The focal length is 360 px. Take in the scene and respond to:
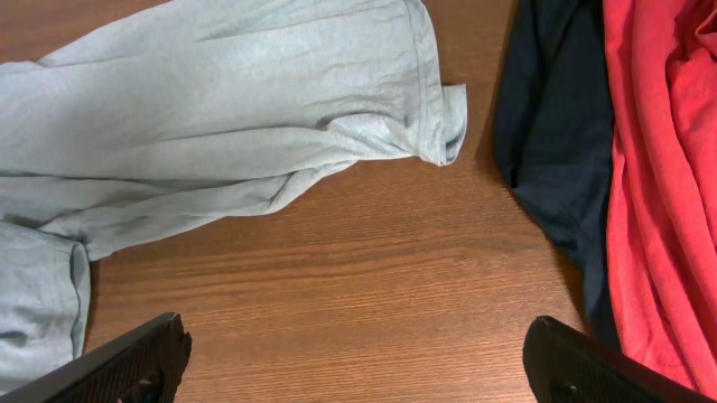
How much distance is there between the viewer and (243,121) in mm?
363

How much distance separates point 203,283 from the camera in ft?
1.077

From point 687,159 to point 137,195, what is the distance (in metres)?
0.468

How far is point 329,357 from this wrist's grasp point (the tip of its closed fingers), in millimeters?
228

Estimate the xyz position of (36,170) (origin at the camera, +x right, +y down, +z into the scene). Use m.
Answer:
(-0.335, -0.031, 0.378)

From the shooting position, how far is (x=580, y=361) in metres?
0.073

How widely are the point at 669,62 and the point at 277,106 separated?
335 millimetres

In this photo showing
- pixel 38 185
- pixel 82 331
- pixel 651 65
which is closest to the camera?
pixel 651 65

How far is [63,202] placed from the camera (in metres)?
0.366

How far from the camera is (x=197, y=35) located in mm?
396

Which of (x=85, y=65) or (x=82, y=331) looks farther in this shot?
(x=85, y=65)

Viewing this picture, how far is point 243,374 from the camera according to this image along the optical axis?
0.305 m

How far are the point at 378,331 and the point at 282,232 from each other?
0.395 ft

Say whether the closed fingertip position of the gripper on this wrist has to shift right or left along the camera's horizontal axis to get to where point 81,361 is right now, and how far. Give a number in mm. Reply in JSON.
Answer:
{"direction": "left", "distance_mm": 50}

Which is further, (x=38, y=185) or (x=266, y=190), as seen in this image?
(x=38, y=185)

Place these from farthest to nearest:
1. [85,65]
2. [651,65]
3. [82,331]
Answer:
[85,65], [82,331], [651,65]

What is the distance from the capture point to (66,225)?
35.8 cm

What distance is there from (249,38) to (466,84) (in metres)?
0.230

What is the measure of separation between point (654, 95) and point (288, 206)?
12.16 inches

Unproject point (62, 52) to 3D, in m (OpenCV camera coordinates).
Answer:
(-0.335, -0.170, 0.412)

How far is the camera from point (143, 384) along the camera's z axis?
0.078 meters

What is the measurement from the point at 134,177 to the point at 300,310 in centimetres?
21.6

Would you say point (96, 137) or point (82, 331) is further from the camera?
point (96, 137)

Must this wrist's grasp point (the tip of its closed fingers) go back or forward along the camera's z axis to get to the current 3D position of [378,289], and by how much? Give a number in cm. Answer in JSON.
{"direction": "forward", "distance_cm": 21.4}

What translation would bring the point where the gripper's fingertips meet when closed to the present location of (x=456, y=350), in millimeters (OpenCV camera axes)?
(81, 86, 195)

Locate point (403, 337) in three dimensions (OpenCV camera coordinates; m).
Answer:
(0.040, 0.112, 0.297)

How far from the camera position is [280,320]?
1.025ft
